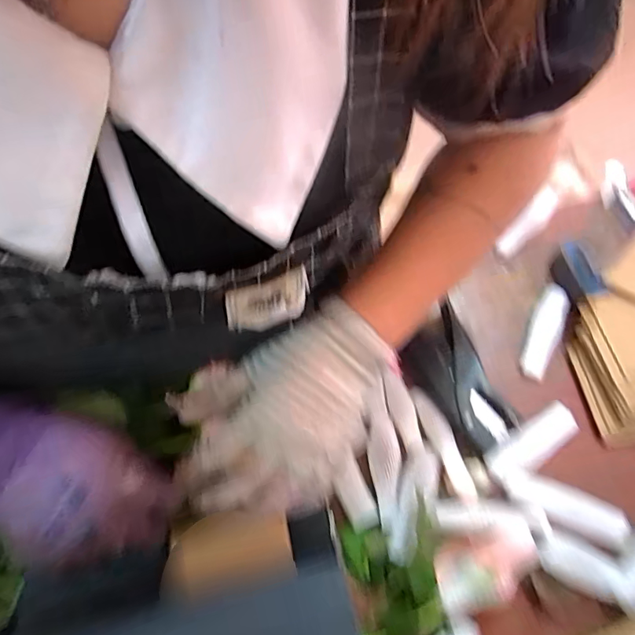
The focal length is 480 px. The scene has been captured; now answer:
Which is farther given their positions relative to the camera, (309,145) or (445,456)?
(445,456)

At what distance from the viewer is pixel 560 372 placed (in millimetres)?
450

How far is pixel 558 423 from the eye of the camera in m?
0.426

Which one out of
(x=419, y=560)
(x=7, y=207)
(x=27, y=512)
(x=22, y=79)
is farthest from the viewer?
(x=419, y=560)

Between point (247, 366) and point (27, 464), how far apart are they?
13.3cm

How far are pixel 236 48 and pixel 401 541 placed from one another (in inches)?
13.74

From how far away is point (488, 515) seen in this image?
1.217ft

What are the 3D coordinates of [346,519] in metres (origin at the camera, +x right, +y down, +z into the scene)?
(0.023, 0.160, 0.383)

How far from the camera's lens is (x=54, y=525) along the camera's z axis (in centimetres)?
25.5

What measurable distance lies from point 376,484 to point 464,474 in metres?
0.072

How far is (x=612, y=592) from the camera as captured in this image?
0.352m

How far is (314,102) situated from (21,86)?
0.321 feet

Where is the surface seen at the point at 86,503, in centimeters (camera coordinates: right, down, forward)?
(-12.1, 9.8, 25.4)

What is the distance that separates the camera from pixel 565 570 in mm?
361

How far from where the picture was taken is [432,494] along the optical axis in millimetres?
385

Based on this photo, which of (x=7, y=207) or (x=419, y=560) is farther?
(x=419, y=560)

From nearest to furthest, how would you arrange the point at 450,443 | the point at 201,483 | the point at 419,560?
the point at 201,483 < the point at 419,560 < the point at 450,443

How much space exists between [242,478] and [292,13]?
23.7cm

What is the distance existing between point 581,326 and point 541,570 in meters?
0.213

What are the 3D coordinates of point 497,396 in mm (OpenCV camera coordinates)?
(155, 68, 417)

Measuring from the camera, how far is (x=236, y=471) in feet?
0.950

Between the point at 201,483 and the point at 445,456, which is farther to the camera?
the point at 445,456

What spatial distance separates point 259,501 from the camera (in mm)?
292
